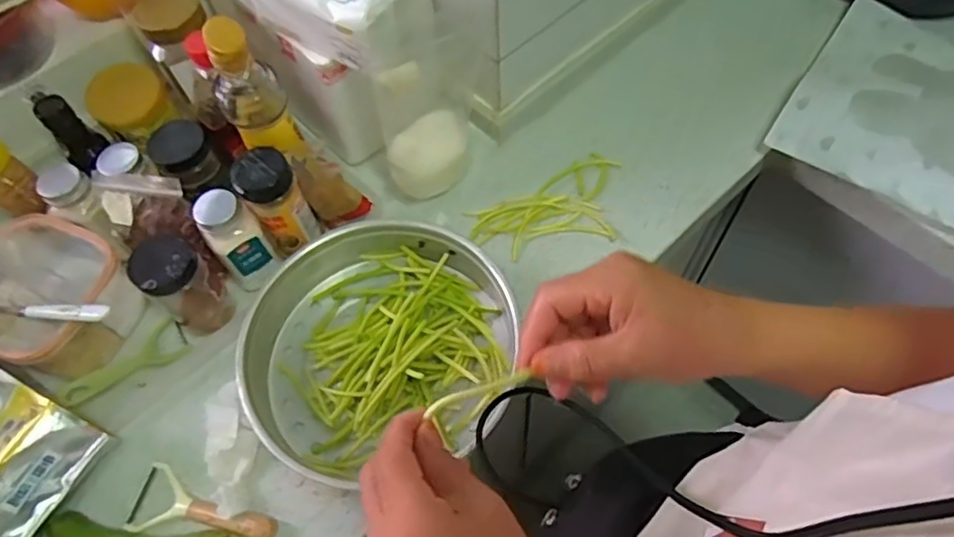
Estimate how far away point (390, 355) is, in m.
0.579
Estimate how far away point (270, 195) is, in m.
0.614
